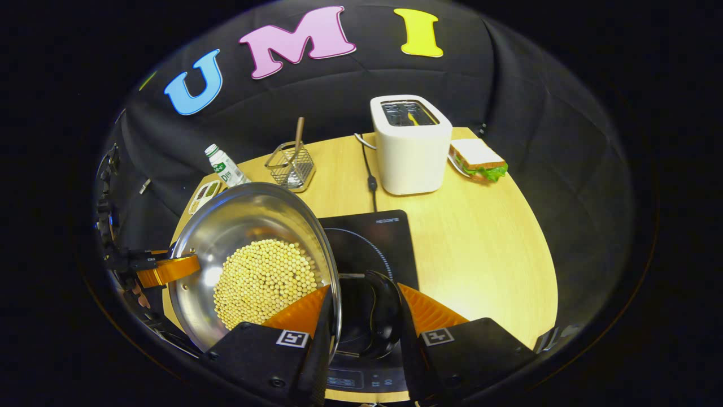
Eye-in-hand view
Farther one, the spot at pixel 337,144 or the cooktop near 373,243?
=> the spot at pixel 337,144
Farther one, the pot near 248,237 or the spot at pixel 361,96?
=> the spot at pixel 361,96
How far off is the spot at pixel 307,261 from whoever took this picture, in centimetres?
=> 18.7 centimetres
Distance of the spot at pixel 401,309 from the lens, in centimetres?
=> 9.9 centimetres
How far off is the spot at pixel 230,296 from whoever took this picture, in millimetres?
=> 171 millimetres
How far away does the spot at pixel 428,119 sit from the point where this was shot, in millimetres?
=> 268 millimetres
